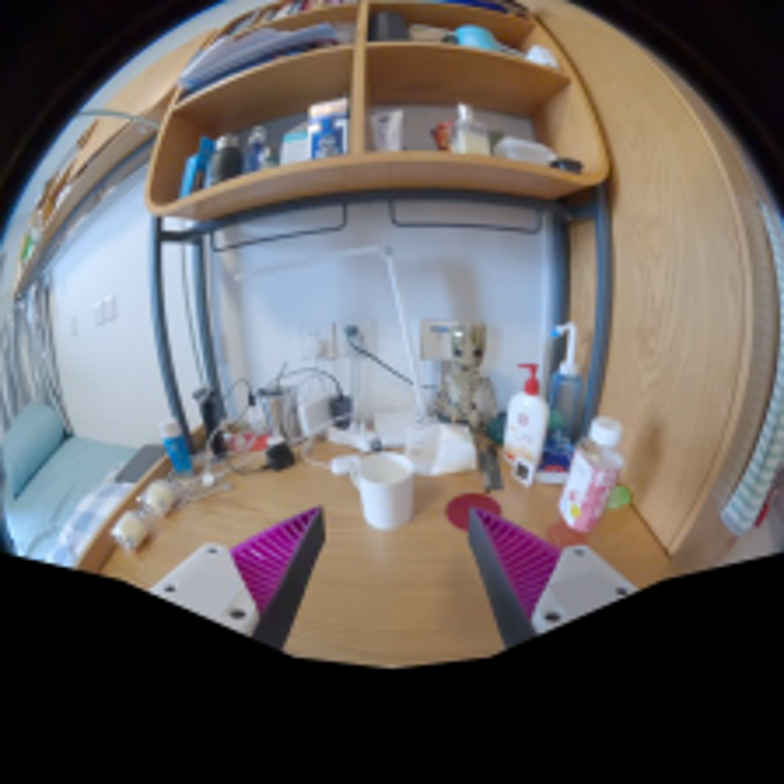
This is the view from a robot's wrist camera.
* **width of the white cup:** 6.4 cm
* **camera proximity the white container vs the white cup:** The white cup
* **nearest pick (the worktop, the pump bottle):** The worktop
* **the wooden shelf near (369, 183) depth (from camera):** 42.4 cm
